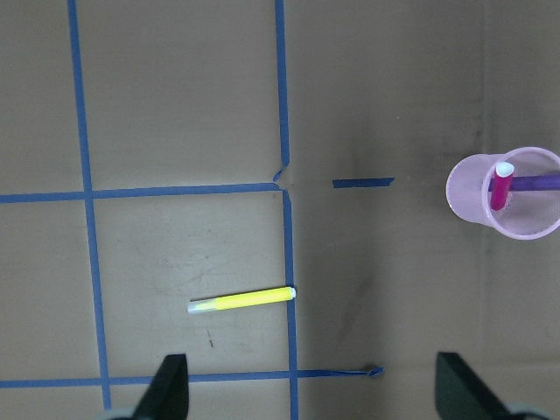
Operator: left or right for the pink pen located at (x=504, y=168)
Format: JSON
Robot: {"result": "right"}
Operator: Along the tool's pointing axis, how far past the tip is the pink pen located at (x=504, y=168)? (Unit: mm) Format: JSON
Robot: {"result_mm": 220}
